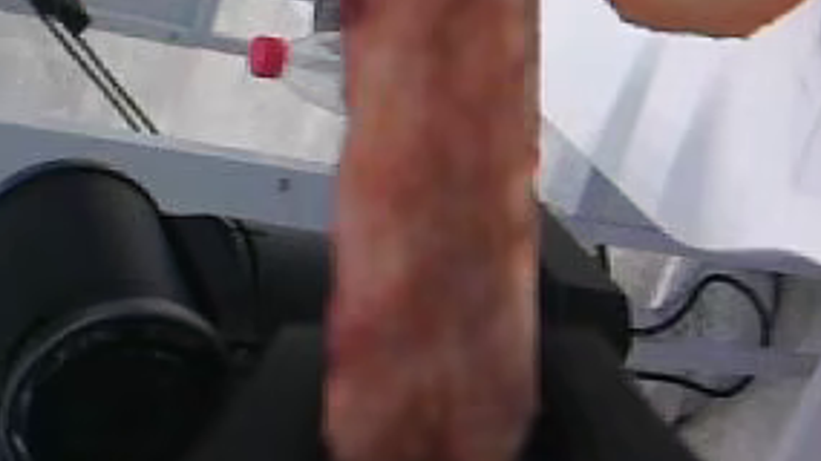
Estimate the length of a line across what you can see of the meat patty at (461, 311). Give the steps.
Actual span ≈ 1.3 cm
Edge pixels: (332, 311), (534, 311)
Span in the image = 534 - 332 = 202 px
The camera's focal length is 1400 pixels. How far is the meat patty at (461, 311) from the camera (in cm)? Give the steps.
Depth = focal length * actual span / span in the image = 1400 * 1.3 / 202 = 9.0 cm
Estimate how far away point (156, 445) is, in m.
0.381
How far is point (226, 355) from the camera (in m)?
0.384
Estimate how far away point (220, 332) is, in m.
0.390
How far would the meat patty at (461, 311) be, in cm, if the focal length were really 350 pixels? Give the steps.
Depth = focal length * actual span / span in the image = 350 * 1.3 / 202 = 2.3 cm
